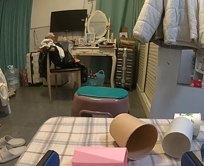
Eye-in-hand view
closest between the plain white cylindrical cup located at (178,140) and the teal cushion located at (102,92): plain white cylindrical cup
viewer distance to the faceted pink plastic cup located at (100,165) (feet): 0.7
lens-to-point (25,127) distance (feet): 4.3
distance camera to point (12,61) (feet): 10.2
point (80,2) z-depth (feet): 8.5
